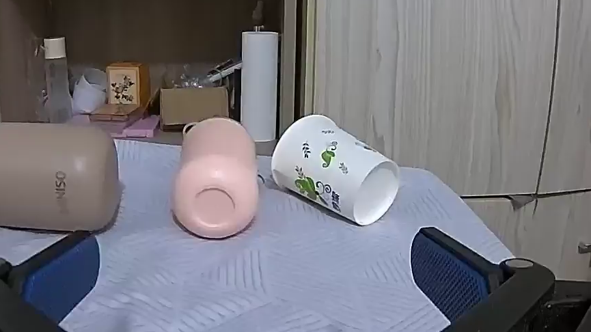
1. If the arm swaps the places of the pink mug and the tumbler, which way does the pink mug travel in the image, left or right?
left
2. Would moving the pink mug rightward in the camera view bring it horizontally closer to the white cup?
yes
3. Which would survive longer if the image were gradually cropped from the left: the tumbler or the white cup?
the white cup
